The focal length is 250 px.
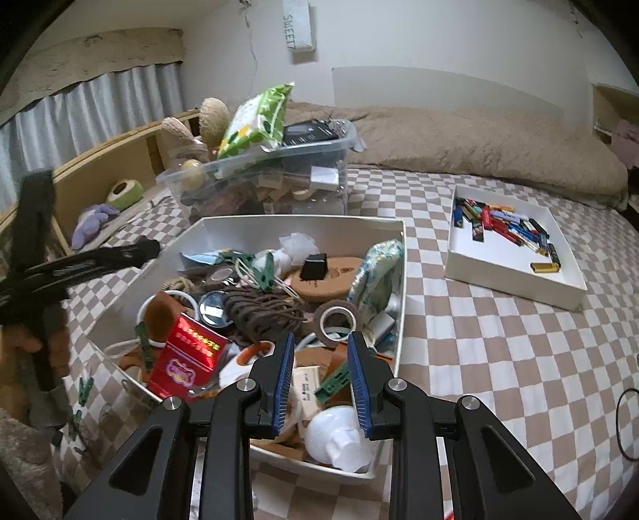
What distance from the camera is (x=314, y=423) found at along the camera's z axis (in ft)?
0.487

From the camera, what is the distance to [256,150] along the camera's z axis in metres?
0.324

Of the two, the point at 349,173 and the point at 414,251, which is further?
the point at 349,173

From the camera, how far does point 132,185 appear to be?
0.684 m

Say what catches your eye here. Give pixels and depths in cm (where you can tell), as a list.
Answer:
- small colourful sticks (507, 228): 41.3 cm
- shallow tray (515, 256): 35.8 cm
- dark ring (627, 424)

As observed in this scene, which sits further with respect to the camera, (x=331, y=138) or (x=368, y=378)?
(x=331, y=138)

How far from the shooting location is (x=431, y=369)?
9.42 inches

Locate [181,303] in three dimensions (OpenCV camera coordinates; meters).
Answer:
(-0.173, 0.034, 0.266)

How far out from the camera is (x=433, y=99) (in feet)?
2.560

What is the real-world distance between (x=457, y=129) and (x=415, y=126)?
15.5 centimetres

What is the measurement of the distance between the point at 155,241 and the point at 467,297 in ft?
1.288

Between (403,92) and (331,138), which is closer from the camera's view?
(331,138)

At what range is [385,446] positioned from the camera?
0.182 m

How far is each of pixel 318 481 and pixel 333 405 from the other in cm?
9.1

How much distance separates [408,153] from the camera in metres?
0.700

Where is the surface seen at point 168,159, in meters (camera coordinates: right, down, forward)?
(-0.743, -0.559, 0.931)

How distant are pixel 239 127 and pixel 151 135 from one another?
0.953 metres

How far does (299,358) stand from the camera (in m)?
0.195
